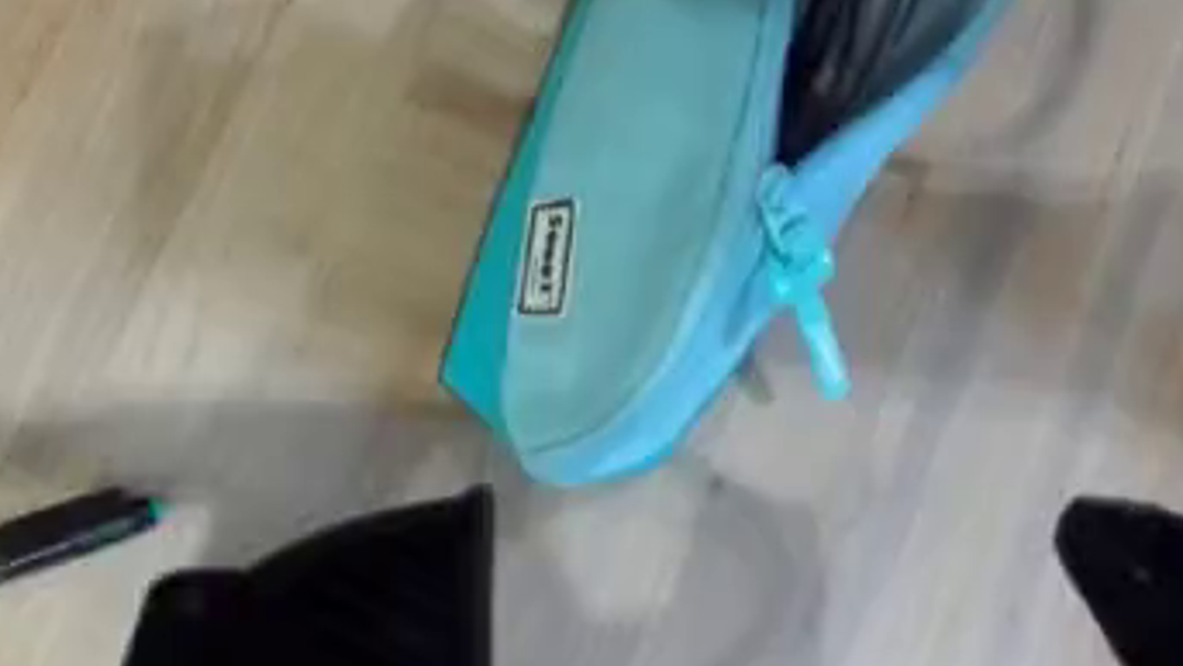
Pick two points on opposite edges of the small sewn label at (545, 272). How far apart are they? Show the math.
Actual size ≈ 3.3 cm
Edges: (540, 316), (555, 200)
Size in pixels = √((555 - 540)² + (316 - 200)²) = 117 px
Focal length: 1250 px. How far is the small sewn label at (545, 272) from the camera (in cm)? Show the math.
Depth = focal length × actual size / size in pixels = 1250 × 3.3 / 117 = 35.3 cm
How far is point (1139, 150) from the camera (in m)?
0.433
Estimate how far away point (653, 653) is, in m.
0.392
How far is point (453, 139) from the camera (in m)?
0.399
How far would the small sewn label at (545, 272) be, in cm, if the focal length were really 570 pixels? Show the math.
Depth = focal length × actual size / size in pixels = 570 × 3.3 / 117 = 16.1 cm
